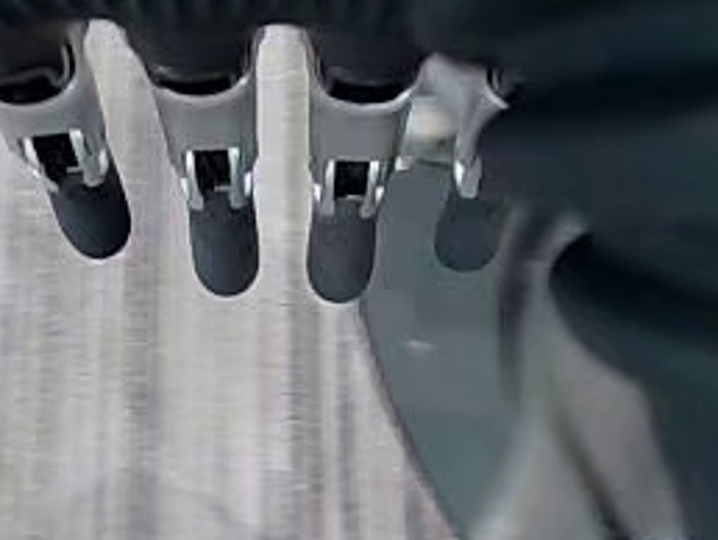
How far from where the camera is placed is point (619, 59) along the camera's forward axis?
0.069m

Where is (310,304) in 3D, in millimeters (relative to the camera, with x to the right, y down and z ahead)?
(-36, 26, 640)

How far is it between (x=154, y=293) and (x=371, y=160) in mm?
475

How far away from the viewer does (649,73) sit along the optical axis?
68 mm

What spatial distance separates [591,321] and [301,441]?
53.4cm

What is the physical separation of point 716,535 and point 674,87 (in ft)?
0.144

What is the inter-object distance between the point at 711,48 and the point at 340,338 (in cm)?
57.6

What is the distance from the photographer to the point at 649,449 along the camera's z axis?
22.4cm

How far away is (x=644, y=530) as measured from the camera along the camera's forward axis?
223mm

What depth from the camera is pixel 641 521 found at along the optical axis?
224mm

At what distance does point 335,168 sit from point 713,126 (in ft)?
0.368

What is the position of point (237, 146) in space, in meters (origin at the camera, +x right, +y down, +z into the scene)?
(-0.022, -0.022, 0.163)

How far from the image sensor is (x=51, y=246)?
61.6 cm

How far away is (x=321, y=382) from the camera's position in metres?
0.620

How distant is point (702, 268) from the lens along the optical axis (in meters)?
0.074

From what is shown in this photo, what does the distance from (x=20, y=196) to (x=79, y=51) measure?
0.541m

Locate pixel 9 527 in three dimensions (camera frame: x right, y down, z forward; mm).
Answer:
(-229, 167, 541)

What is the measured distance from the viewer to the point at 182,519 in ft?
1.857
